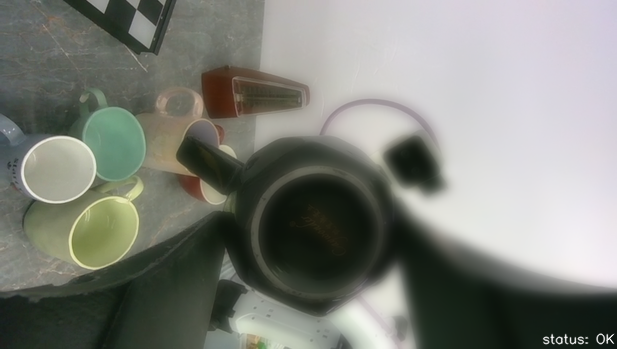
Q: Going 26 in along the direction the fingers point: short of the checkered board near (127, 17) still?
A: no
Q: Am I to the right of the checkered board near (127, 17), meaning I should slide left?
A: yes
